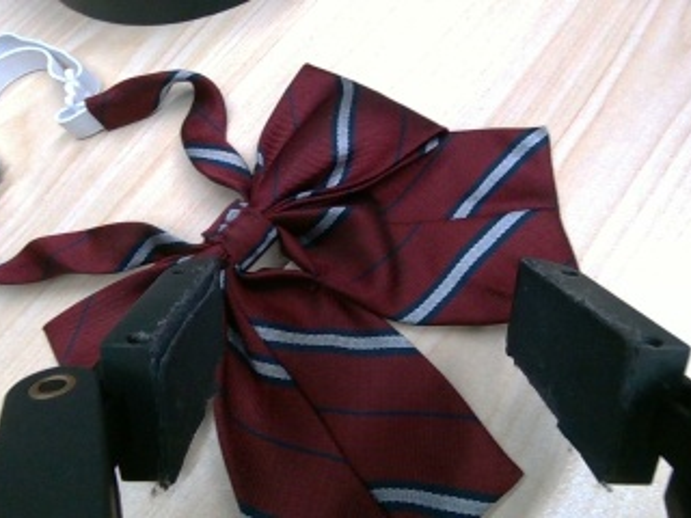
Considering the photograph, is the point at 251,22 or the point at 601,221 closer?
the point at 601,221

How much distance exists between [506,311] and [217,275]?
0.252 feet

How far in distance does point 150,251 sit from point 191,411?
7.0cm

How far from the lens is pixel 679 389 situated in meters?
0.069

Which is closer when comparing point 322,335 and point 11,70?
point 322,335

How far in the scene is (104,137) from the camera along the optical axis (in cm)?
16.5

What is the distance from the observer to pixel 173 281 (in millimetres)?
85

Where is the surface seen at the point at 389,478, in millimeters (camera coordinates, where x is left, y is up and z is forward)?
(-11, -54, 115)

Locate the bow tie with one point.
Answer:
(355, 268)

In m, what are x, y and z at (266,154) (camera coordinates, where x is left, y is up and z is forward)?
(0.025, 0.033, 0.149)

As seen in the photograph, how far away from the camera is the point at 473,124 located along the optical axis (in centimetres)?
15.2

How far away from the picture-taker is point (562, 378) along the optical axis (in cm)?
8.4

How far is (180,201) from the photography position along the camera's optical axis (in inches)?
6.02

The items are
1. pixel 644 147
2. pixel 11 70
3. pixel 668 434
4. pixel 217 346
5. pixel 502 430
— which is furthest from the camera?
pixel 11 70

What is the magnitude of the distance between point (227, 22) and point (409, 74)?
0.075 meters

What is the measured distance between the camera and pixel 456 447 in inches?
4.58

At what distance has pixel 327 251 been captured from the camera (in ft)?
0.440

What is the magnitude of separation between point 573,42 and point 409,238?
9.2 cm
